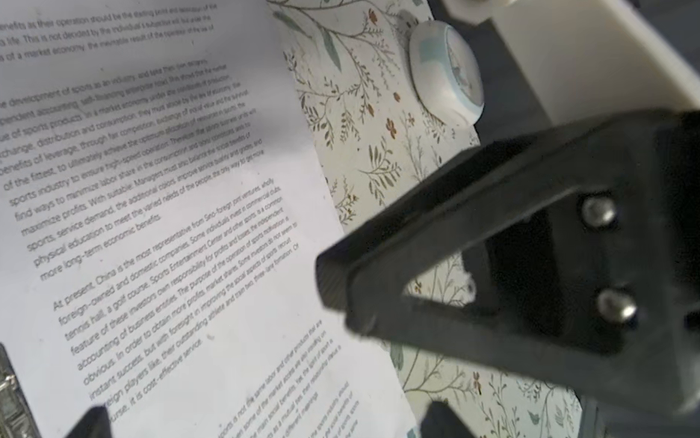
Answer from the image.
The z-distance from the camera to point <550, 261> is 15.4 cm.
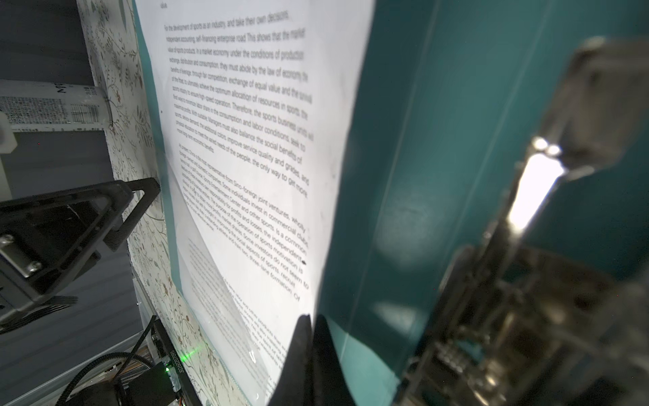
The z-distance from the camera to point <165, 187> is 22.5 cm.
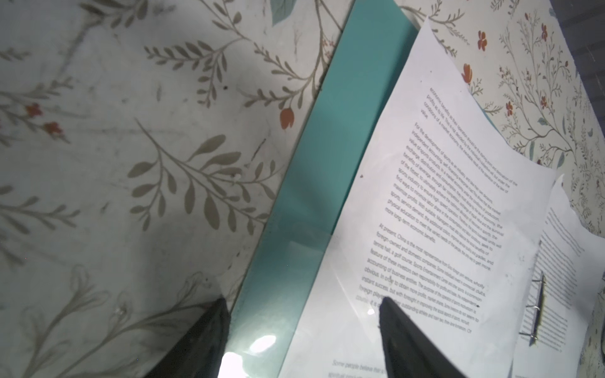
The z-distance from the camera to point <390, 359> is 8.3 cm.
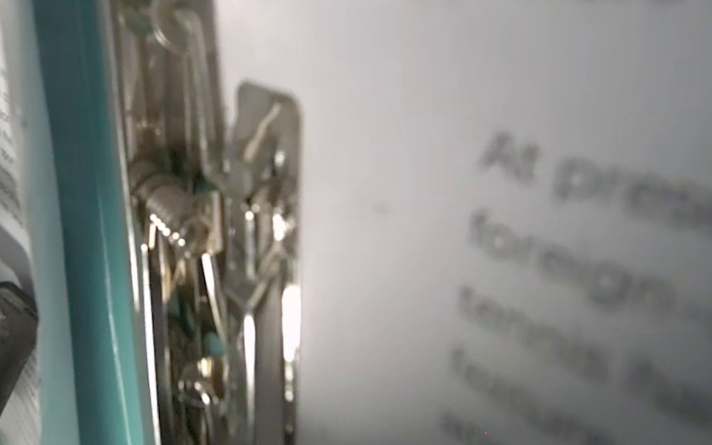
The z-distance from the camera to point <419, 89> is 4.6 cm.
